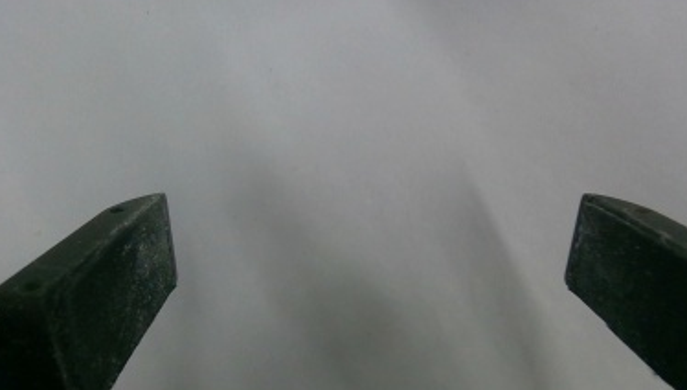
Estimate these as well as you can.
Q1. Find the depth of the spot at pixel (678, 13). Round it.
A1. 13 cm

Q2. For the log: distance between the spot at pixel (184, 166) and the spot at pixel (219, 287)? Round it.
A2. 4 cm

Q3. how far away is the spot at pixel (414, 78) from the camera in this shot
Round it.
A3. 13 cm

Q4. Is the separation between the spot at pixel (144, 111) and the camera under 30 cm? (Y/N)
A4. Y

